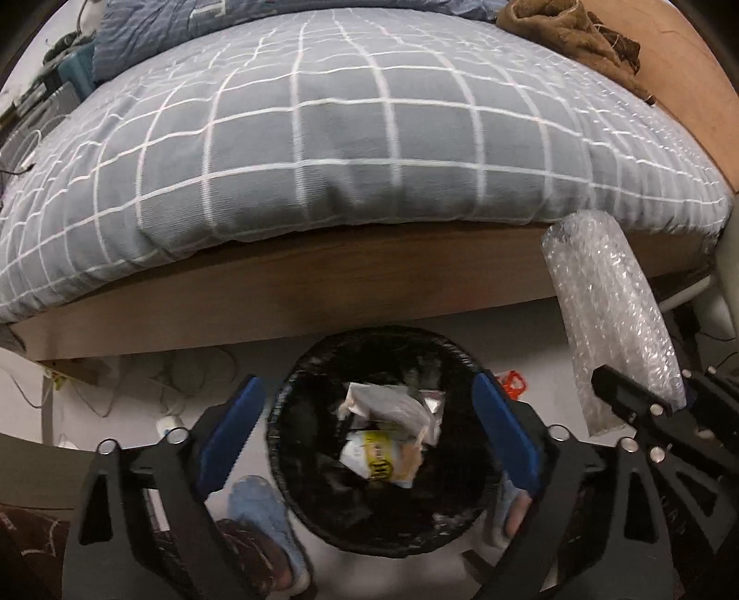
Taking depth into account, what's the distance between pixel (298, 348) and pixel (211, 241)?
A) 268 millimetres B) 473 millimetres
B

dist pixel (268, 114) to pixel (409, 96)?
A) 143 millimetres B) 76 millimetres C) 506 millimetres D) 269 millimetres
B

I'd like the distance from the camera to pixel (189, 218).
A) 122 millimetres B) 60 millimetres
A

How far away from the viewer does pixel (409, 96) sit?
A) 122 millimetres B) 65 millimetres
A

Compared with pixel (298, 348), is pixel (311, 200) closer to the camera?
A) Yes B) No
A

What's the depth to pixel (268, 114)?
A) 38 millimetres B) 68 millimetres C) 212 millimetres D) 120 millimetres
D

